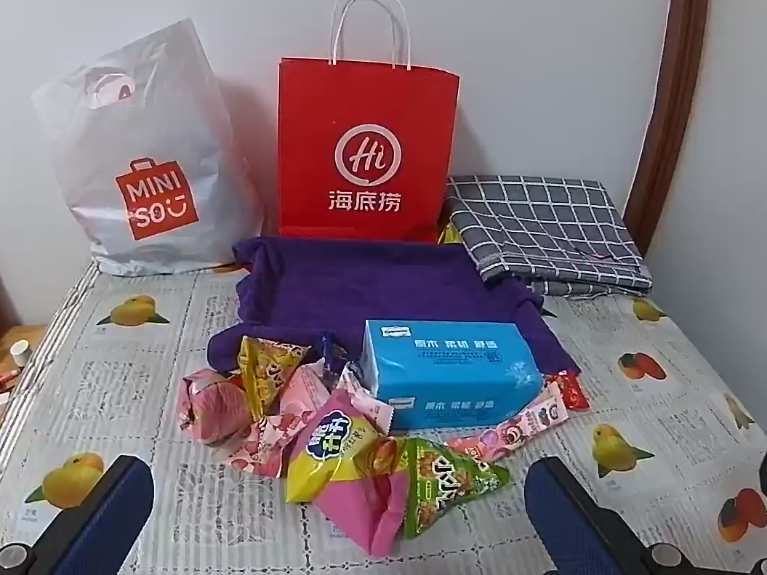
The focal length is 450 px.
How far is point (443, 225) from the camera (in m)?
0.65
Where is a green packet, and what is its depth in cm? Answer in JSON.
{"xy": [442, 479], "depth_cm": 29.8}
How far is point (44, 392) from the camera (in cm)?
38.4
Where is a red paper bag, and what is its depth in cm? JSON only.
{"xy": [366, 131], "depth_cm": 51.7}
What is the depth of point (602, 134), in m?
0.66
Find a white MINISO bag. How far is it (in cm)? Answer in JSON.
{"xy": [151, 170], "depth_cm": 47.8}
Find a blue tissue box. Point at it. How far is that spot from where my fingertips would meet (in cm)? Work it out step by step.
Where the fingertips would meet: pixel (340, 449), depth ≈ 13.1 cm
Blue tissue box: pixel (446, 374), depth ≈ 36.6 cm
Ahead = object depth - fingertip depth = 36.6 - 13.1 = 23.5 cm
Right of the fingertips ≈ 8.8 cm
Down from the fingertips ≈ -0.1 cm
Straight-line distance = sqrt(ahead^2 + right^2 + down^2) = sqrt(23.5^2 + 8.8^2 + (-0.1)^2) = 25.1 cm
